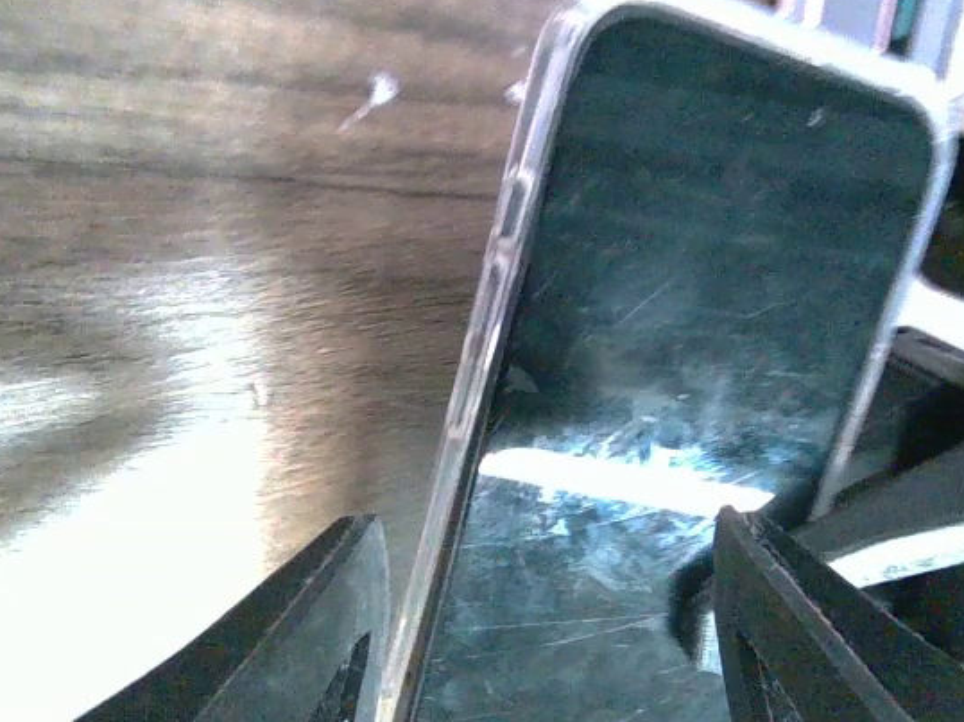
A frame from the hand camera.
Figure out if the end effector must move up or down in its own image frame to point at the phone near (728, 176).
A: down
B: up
B
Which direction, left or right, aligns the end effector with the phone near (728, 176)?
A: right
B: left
A
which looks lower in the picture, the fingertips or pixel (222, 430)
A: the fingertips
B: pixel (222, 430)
A
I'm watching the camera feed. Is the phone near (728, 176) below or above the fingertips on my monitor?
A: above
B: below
A
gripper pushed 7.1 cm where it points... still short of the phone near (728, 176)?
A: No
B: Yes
A
